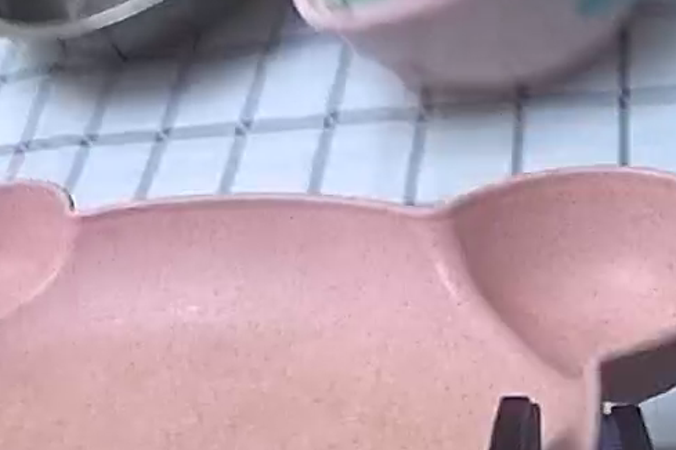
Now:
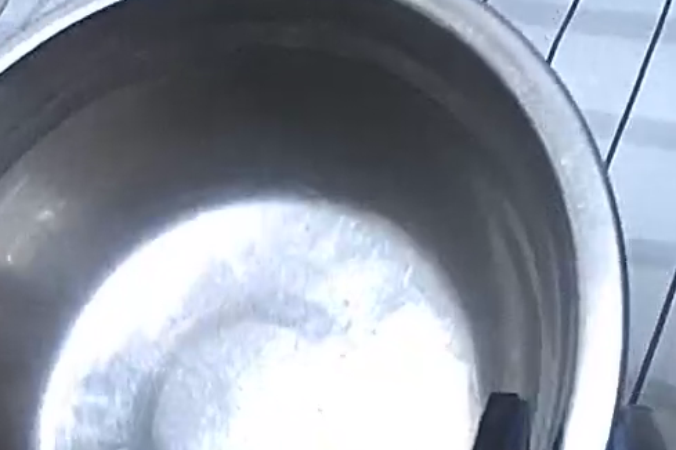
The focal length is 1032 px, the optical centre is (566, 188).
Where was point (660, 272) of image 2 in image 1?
out of view
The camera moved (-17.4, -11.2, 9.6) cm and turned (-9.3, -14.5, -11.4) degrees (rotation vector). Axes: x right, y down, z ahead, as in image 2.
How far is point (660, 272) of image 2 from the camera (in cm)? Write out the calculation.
Same point in image 1: out of view, so can't triangulate
Estimated depth: about 34.1 cm
